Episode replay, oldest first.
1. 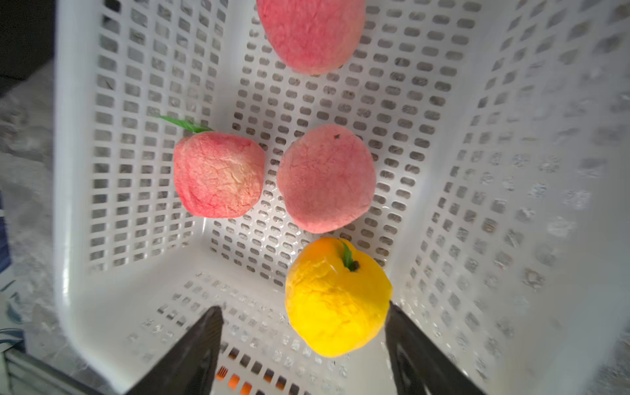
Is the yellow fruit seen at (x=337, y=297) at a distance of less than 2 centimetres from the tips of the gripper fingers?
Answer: No
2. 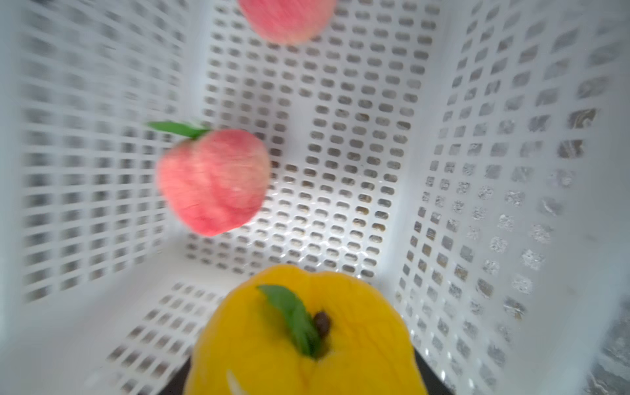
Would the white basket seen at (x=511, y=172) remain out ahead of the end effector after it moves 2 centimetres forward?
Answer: Yes
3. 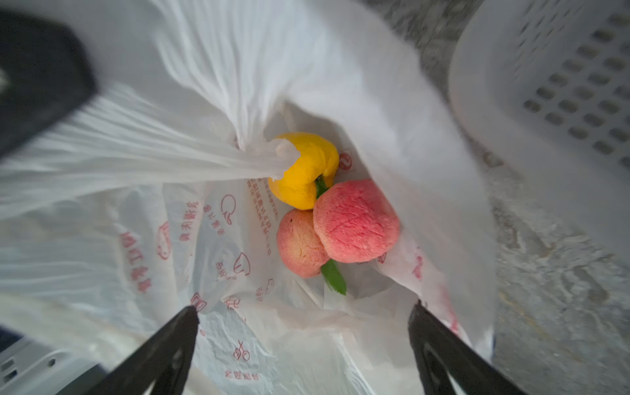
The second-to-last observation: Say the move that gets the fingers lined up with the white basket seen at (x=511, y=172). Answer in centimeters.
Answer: Right: 9.9 centimetres; up: 4.9 centimetres
